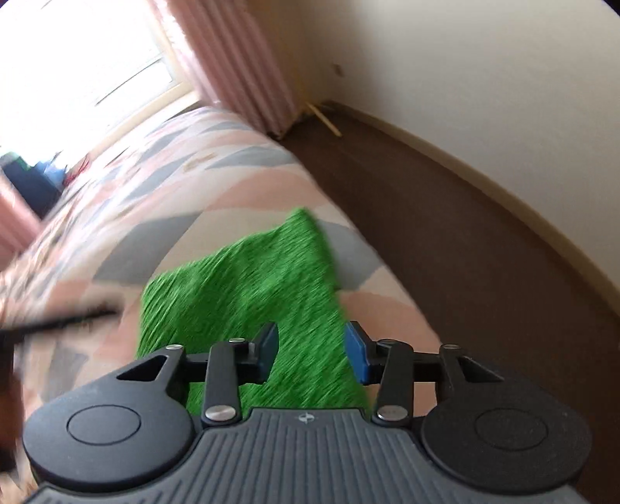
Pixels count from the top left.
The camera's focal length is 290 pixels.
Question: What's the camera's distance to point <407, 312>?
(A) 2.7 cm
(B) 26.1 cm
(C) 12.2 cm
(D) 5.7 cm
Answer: B

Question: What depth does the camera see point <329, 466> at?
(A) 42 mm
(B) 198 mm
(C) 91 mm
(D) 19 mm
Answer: A

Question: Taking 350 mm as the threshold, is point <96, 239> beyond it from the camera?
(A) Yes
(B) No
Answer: A

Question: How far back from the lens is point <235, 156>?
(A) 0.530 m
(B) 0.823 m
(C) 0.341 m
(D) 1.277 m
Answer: A

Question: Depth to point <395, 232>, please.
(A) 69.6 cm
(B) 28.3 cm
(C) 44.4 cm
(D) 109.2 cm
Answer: D

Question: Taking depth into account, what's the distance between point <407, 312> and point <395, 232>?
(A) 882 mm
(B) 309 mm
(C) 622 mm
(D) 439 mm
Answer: A

